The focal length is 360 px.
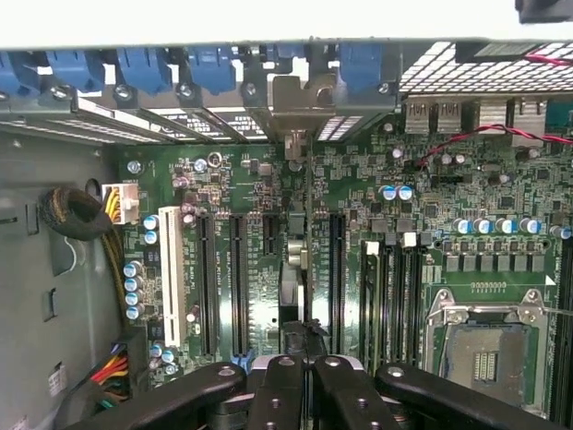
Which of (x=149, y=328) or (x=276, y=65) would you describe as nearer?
(x=276, y=65)

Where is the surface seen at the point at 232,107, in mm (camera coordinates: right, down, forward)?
(-18, -35, 119)

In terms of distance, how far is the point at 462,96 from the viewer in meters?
0.182

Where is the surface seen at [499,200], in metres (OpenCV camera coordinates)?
(0.130, -0.009, 0.221)

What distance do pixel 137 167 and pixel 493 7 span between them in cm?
20.4

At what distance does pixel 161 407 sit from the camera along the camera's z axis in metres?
0.082

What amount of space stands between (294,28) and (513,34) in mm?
43

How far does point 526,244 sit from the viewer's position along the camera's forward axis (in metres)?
0.222

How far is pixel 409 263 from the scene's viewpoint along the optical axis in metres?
0.225

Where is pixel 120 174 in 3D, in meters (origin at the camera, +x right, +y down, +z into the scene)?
(-0.104, -0.025, 0.226)

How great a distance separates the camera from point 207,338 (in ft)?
0.761

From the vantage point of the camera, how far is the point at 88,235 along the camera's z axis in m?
0.175

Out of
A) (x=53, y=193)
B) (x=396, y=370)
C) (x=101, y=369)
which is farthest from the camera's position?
(x=101, y=369)

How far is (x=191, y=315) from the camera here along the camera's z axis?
229 mm

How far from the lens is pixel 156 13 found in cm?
7.1

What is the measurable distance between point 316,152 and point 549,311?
0.568ft

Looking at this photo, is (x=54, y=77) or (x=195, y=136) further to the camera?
(x=195, y=136)

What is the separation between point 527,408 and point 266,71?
26.4 centimetres

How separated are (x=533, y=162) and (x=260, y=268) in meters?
0.179

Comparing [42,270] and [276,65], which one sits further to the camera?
[42,270]

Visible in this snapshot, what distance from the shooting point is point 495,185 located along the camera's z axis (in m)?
0.217

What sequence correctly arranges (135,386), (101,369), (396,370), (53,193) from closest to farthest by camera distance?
(396,370) → (53,193) → (101,369) → (135,386)

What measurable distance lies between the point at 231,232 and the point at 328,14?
0.553 feet
